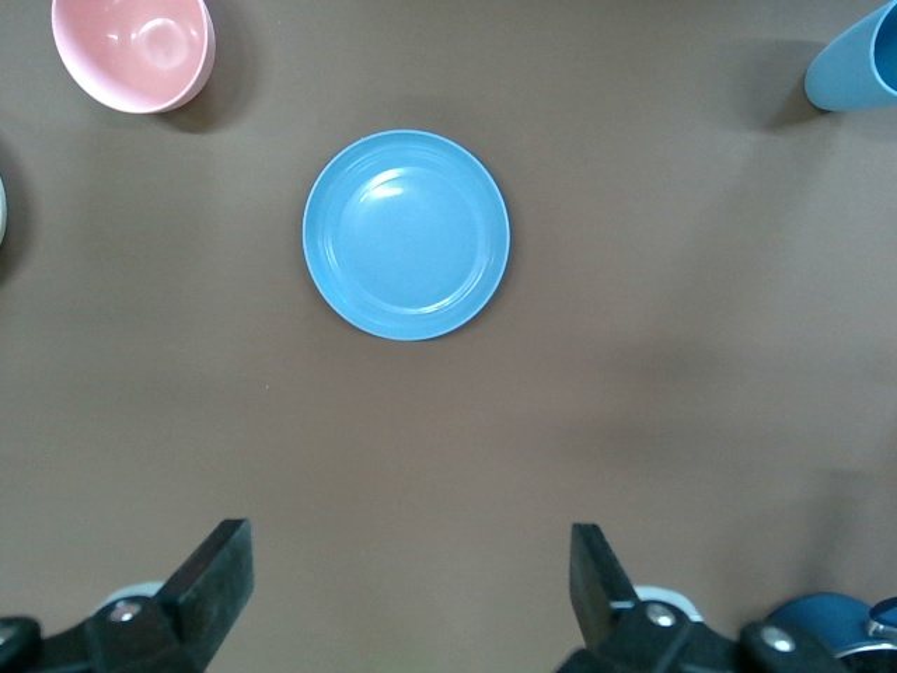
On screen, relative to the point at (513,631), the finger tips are higher.
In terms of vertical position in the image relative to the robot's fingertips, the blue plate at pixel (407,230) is further up.
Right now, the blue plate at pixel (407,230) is 40.6 centimeters from the gripper tips.
